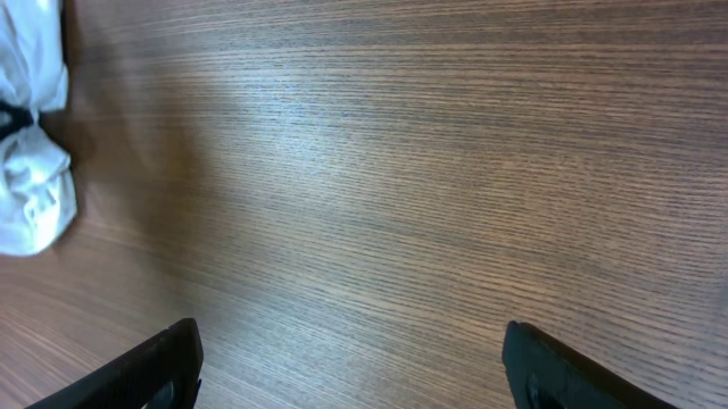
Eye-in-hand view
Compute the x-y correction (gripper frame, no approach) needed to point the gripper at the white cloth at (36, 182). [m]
0.285 to the left; 0.045 down
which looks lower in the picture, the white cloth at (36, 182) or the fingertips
the fingertips
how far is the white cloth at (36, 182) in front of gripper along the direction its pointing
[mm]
225
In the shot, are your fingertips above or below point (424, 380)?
above
